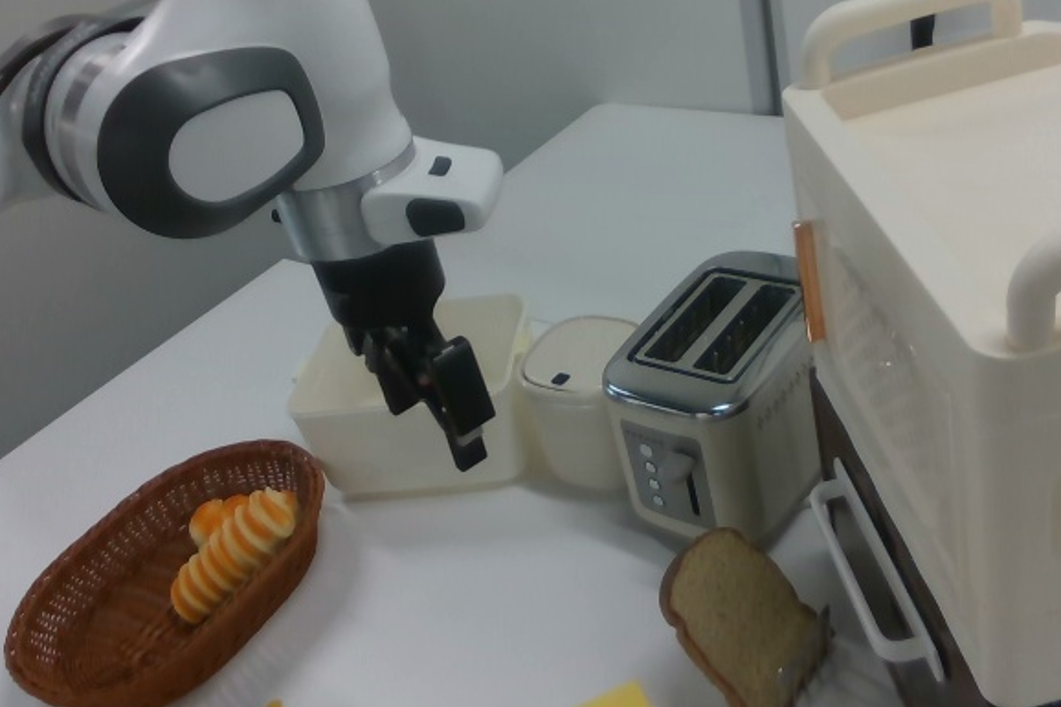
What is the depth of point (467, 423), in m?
0.679
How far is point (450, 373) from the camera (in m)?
0.661
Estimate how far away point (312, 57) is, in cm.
57.0
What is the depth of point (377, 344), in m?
0.716
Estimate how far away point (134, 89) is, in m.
0.519
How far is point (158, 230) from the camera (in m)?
0.548
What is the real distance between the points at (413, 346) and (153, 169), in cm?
20.4
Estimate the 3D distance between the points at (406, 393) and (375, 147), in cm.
23.2
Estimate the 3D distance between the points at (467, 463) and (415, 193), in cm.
19.2
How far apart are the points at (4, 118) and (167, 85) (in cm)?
12.6
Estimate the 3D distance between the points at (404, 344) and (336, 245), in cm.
8.5
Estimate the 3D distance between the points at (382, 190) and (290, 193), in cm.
5.1
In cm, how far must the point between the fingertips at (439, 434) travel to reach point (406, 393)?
4.5
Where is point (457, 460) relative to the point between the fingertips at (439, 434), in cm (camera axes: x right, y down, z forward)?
1.7, 1.1, -4.8
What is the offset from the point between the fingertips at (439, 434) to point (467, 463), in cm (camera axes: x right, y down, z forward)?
2.3, 1.4, -4.6
